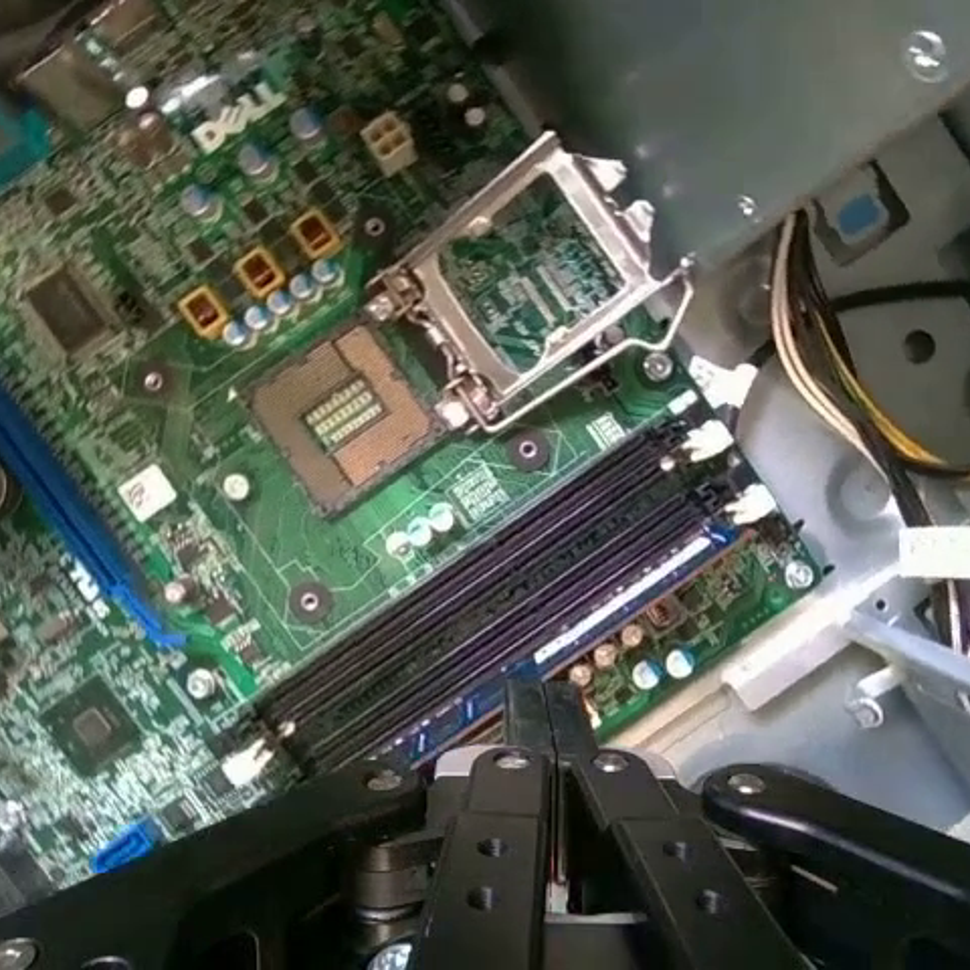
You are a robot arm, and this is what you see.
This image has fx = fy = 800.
Query: Quick check: width of the CPU socket?
[A] 4 cm
[B] 2 cm
Result: A
Query: How far away from the viewer does the ram sit?
[A] 44 cm
[B] 93 cm
[C] 20 cm
[D] 10 cm
Result: C
